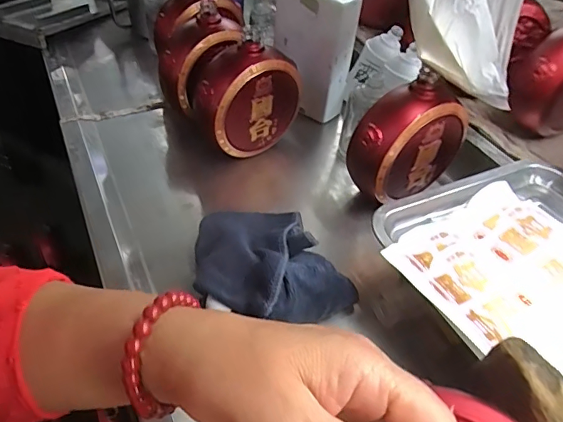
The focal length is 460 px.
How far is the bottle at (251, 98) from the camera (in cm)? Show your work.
Edges: (247, 39), (247, 158)
Physical span: about 14.9 cm
Span in pixels = 158 - 39 = 119 px
Distance from the camera = focal length * physical span / span in pixels = 460 * 14.9 / 119 = 57.6 cm
